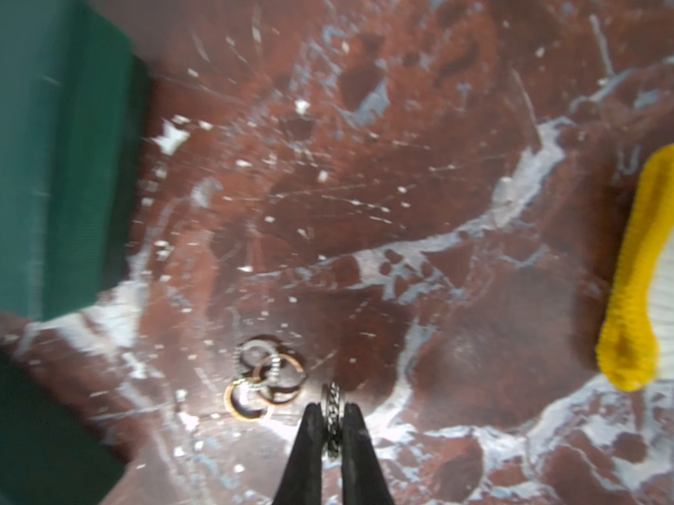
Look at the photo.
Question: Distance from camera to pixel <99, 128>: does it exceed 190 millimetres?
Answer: No

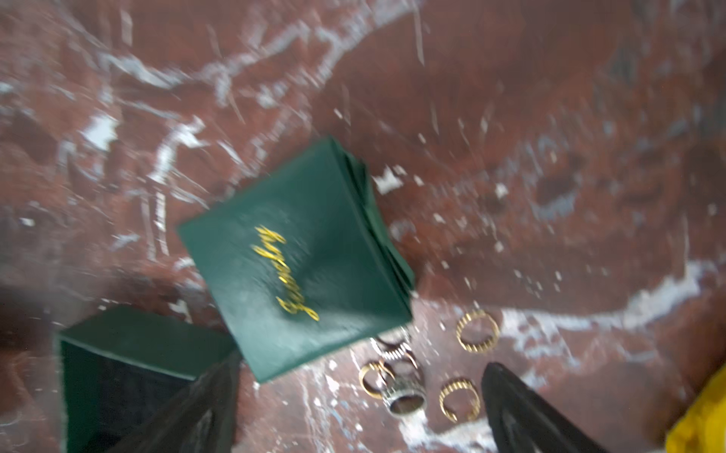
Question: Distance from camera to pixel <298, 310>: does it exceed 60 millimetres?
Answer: Yes

